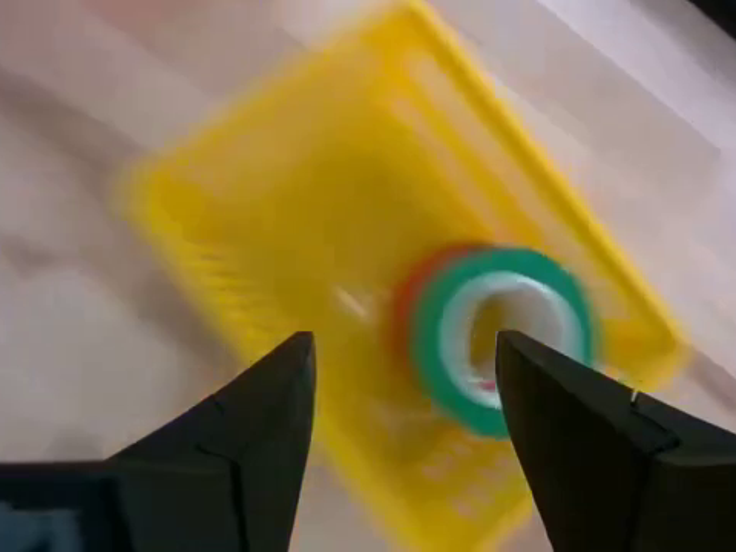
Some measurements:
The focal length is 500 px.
The depth of the green tape roll seen at (430,342) is 17.2 cm.
The 3D distance between the green tape roll seen at (430,342) and pixel (243,365) comes to 8.3 cm.
The scene depth at pixel (115,69) is 20.8 cm.
The distance of pixel (364,229) from pixel (704,331) is about 17.1 cm.
Measured from the camera, pixel (243,365) is 20.8 cm away.
The scene depth at pixel (181,407) is 20.3 cm.
Between pixel (715,94) and pixel (68,437), the one lying at greater depth is pixel (715,94).
The camera sees pixel (704,331) at a depth of 23.5 cm.
